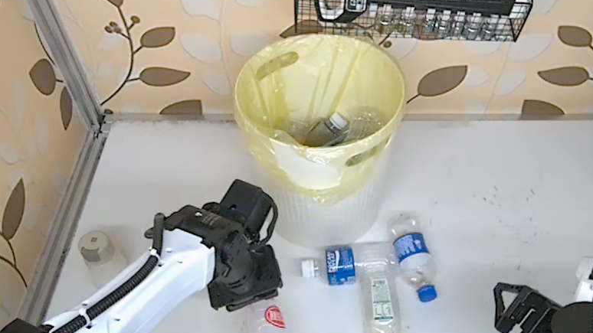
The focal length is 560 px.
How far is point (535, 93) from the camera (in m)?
1.21
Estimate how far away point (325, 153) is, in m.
0.78
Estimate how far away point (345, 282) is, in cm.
94.3
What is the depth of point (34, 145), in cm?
104.7
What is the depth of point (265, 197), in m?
0.72
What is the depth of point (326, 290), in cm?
95.2
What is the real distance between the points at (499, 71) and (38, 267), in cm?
98.2
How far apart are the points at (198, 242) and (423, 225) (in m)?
0.53
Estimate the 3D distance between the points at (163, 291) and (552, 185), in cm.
83.2
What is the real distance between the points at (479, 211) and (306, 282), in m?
0.37
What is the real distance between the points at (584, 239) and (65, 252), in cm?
95.2
